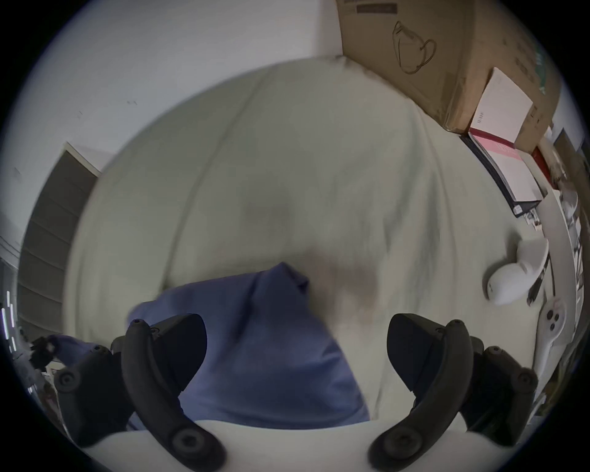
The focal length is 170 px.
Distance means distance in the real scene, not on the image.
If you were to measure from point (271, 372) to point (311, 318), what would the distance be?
55mm

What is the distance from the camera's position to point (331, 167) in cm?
17.3

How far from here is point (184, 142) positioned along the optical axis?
0.880 ft

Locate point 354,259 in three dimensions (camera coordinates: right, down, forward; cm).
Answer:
(4.7, 1.9, 13.2)

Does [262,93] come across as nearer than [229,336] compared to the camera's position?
No

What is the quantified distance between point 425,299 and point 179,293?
0.727 feet

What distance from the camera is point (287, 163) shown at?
18.5cm

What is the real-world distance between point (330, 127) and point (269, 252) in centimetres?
18.3

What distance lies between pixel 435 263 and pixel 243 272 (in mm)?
168

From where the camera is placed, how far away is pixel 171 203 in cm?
19.9

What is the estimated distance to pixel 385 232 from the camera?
0.14m

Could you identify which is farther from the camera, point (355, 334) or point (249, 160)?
point (249, 160)

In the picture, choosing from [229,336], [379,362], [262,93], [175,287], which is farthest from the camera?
[262,93]

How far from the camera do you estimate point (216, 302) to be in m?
0.13

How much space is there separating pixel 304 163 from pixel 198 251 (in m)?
0.15

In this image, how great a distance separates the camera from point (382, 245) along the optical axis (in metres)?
0.13

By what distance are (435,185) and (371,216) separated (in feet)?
0.31

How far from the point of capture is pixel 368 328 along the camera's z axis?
11.0 centimetres

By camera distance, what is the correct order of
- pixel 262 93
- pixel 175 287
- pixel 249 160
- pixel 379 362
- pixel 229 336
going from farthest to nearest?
pixel 262 93 → pixel 249 160 → pixel 175 287 → pixel 229 336 → pixel 379 362

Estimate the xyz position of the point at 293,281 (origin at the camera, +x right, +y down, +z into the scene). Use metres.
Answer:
(-0.001, 0.035, 0.132)

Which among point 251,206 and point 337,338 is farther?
point 251,206

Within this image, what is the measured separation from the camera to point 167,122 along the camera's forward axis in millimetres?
386

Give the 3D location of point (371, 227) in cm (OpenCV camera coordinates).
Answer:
(6.6, -0.8, 14.0)
